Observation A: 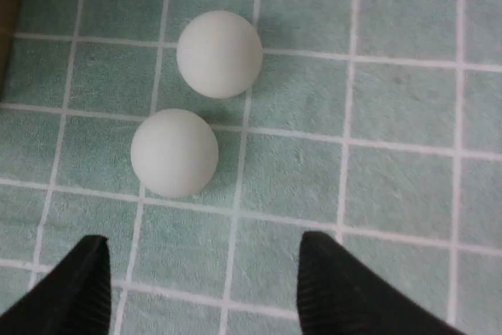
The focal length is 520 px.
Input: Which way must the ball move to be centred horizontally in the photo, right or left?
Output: Right.
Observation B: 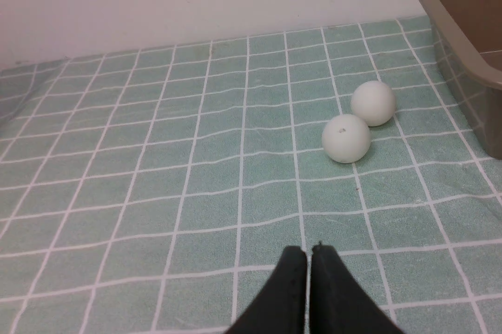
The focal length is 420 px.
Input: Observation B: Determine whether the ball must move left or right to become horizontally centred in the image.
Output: Left.
